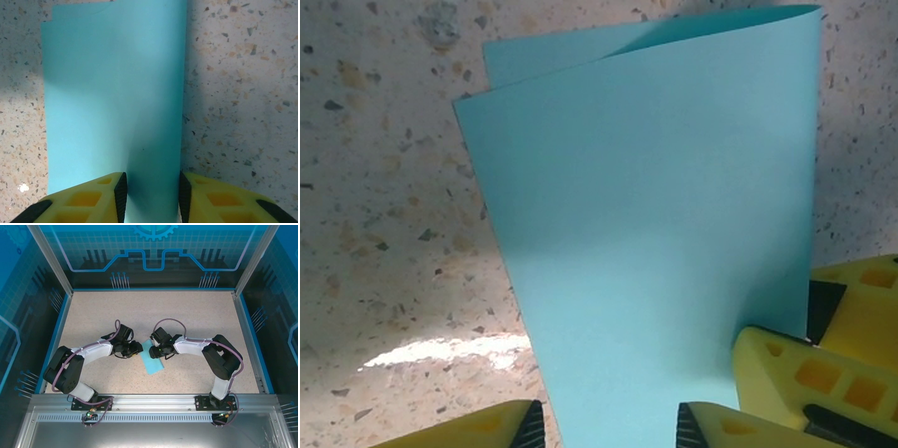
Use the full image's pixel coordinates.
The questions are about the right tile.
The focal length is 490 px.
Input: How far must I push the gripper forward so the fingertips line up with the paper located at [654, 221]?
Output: ~5.0 centimeters
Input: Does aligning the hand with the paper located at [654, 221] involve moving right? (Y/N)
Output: Y
